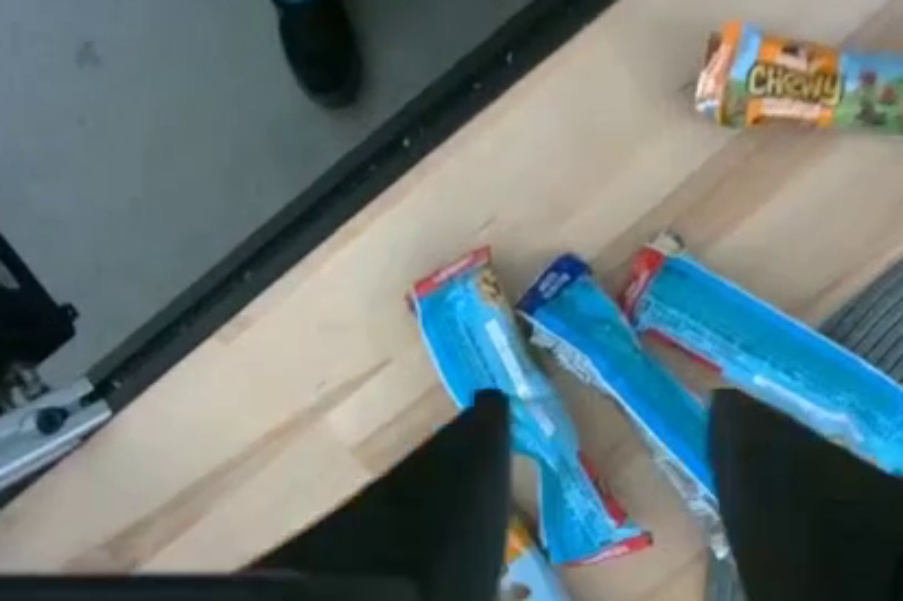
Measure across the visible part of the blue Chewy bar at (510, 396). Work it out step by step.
Physical span ≈ 11.7 cm
Endpoints: (440, 271), (602, 559)
Span in pixels = √((602 − 440)² + (559 − 271)²) = 330 px
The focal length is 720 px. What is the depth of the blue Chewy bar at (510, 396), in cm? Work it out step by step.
Distance from the camera = focal length × physical span / span in pixels = 720 × 11.7 / 330 = 25.5 cm
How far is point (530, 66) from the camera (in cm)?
27.4
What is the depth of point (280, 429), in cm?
27.6
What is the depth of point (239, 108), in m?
1.142
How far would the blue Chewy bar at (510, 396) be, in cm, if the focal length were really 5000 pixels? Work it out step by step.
Distance from the camera = focal length × physical span / span in pixels = 5000 × 11.7 / 330 = 177.3 cm
